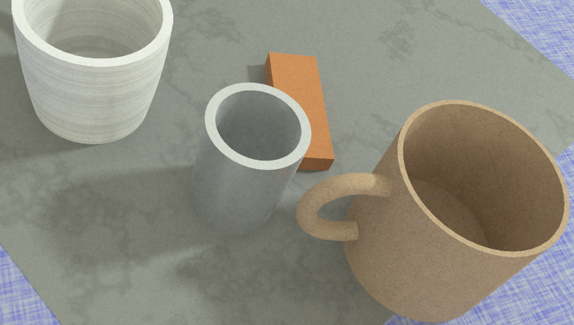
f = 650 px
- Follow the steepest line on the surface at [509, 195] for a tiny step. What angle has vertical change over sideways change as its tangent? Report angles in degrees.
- 90°
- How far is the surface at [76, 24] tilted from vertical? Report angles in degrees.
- 6°
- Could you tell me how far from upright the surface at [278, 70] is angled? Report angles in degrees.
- 90°
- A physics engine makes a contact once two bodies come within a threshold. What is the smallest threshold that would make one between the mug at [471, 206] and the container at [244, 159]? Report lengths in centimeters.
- 1.0 centimeters
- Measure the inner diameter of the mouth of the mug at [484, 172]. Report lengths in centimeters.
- 8.1 centimeters
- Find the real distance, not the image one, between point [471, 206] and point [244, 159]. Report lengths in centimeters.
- 15.4 centimeters
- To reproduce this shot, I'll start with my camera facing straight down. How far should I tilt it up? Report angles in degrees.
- 38°
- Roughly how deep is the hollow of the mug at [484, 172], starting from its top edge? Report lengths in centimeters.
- 6.8 centimeters
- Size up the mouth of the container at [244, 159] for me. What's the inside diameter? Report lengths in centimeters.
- 4.0 centimeters
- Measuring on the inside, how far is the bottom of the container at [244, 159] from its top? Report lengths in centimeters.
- 6.1 centimeters
